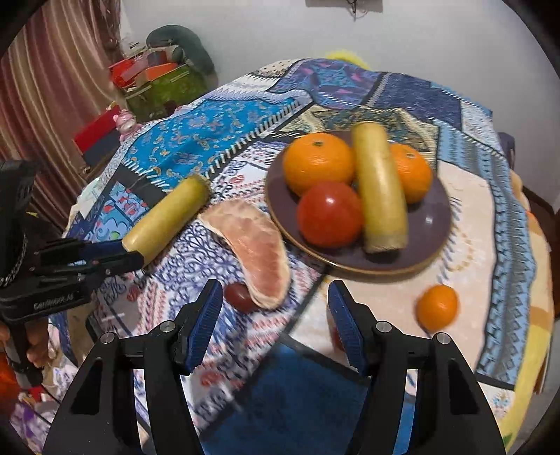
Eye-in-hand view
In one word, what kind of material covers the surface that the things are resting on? Fabric
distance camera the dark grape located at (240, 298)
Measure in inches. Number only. 5.8
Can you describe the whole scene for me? A brown dish filled with orange, red and yellowish items sits on a patterned patchwork cloth, with a few more food-like items lying around it. Black gripper parts reach in from the bottom and the left. Behind them are a pale wall, a brown curtain and some colourful objects.
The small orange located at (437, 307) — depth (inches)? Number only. 4.6
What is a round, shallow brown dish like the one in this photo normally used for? It is normally used for holding or serving food.
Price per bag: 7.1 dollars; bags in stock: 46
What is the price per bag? The price per bag is 7.1 dollars.
